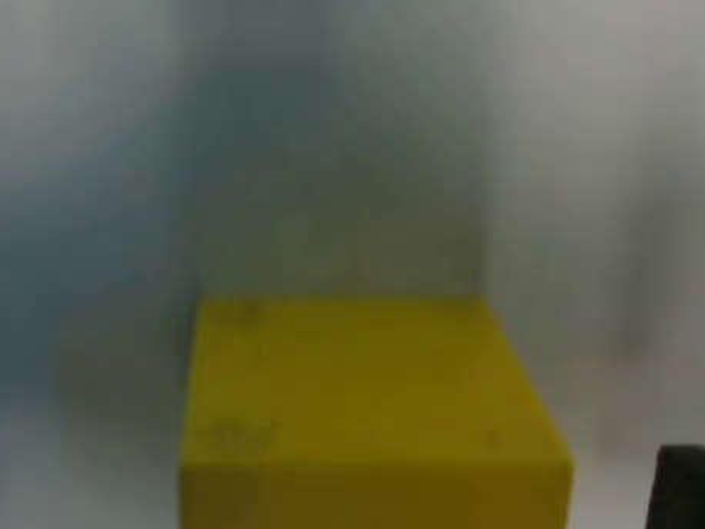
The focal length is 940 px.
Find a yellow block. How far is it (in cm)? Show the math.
Pixel: (379, 467)
Opposite edges: (183, 457), (568, 457)
Apparent span = 568 - 183 = 385 px
Physical span: about 4.2 cm
Depth = focal length * physical span / apparent span = 940 * 4.2 / 385 = 10.3 cm
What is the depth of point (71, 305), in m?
0.140
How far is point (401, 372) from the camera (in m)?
0.120
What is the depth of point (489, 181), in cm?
13.2
